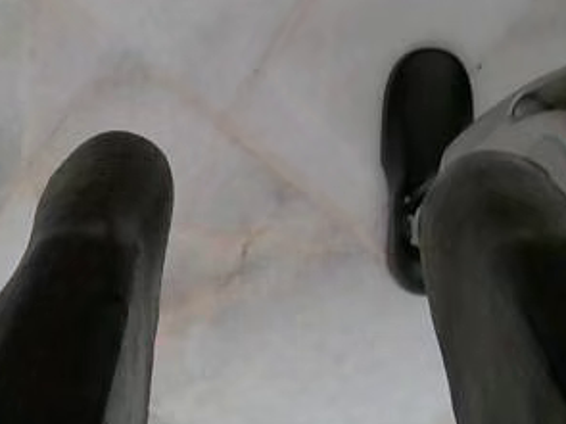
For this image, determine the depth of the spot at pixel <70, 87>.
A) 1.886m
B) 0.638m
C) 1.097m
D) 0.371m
B
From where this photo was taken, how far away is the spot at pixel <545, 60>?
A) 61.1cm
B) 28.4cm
A
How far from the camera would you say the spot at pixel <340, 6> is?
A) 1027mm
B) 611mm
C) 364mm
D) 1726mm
B
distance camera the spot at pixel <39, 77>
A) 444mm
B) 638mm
B
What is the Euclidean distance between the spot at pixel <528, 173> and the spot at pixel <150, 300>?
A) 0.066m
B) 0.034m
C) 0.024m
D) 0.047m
D
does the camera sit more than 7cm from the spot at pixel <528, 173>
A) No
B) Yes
B
